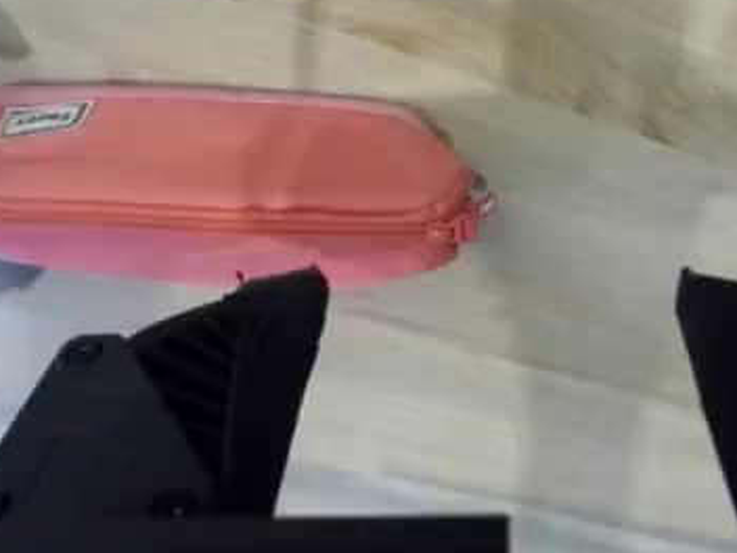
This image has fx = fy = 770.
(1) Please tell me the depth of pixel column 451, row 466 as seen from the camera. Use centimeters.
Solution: 44.1
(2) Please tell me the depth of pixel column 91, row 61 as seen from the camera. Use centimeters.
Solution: 36.6
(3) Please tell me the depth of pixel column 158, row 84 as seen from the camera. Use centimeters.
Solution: 36.7
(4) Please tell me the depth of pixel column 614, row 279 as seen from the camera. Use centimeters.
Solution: 38.9
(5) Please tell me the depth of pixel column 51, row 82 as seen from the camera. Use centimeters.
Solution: 37.1
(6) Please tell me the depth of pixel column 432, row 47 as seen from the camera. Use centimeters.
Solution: 35.0
